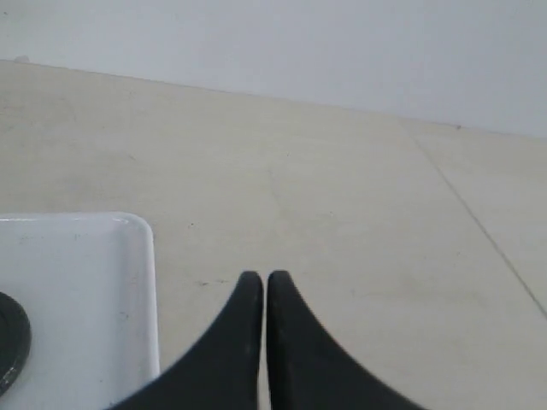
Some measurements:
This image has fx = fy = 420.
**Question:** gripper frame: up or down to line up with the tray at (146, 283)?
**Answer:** down

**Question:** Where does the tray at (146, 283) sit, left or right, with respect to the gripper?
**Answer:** left

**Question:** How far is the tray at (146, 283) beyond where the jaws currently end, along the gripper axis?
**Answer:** approximately 18.6 cm

